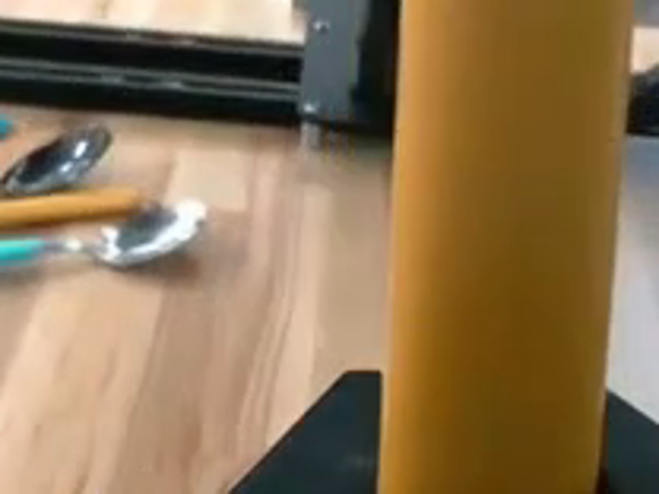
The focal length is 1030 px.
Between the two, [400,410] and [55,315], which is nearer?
[400,410]

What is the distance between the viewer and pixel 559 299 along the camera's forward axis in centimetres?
7.3

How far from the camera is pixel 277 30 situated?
0.728m

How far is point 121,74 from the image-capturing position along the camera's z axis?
2.162ft

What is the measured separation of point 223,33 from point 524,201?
2.201ft

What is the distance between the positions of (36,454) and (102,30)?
13.59 inches

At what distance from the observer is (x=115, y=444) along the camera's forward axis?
0.442 metres

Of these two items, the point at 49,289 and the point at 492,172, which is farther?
the point at 49,289

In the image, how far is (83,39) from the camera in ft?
2.230

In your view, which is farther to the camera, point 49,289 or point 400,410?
point 49,289

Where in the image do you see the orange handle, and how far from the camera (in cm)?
[511,349], 7.4 cm

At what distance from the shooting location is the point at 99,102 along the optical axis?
64.6 centimetres

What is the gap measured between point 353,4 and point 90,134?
0.568 feet

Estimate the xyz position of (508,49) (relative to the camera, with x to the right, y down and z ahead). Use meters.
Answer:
(0.012, -0.014, 0.070)

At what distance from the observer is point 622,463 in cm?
8.0

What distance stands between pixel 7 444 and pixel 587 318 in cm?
40.3

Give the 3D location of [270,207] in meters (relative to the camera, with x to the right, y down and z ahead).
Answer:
(-0.033, -0.023, 0.585)

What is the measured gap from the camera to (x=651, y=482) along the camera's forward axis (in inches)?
3.02
